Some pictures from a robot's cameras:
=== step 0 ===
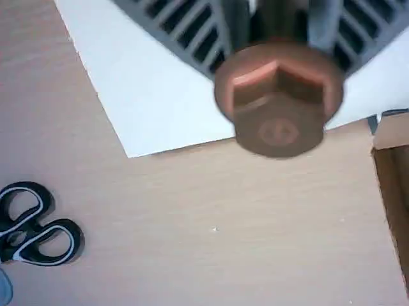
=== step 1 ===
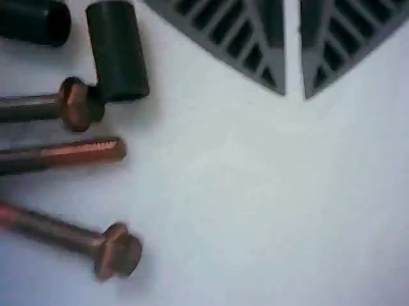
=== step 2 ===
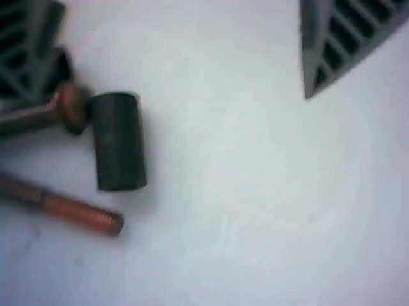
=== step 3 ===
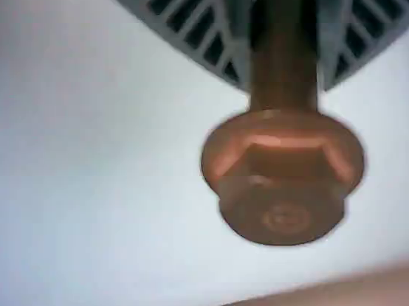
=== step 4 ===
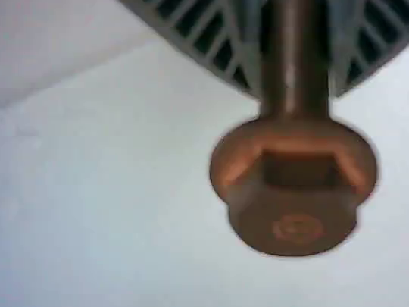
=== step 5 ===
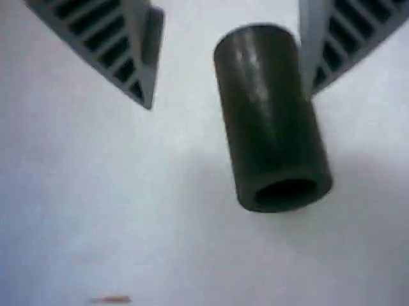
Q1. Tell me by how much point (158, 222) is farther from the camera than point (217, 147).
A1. 27 millimetres

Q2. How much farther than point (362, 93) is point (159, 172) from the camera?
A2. 28 millimetres

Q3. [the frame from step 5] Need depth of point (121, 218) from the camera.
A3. 175 millimetres

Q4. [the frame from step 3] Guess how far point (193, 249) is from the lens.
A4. 274 millimetres

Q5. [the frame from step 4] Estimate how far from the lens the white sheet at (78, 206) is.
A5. 227 millimetres

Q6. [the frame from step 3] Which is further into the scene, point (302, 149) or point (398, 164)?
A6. point (398, 164)

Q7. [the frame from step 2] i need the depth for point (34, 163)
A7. 235 millimetres

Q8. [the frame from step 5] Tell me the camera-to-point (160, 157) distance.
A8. 153 millimetres

